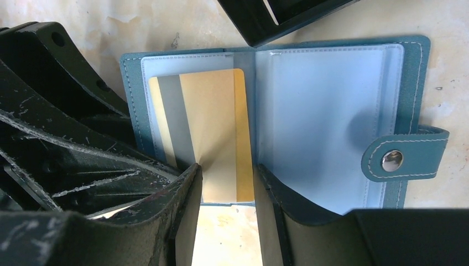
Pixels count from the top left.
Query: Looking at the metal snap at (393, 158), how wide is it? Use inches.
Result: 0.4 in
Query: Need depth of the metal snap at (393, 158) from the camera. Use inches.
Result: 4.4 in
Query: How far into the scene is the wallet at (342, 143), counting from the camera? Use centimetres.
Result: 12.8 cm
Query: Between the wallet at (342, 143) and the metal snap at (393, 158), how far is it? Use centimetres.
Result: 2.5 cm
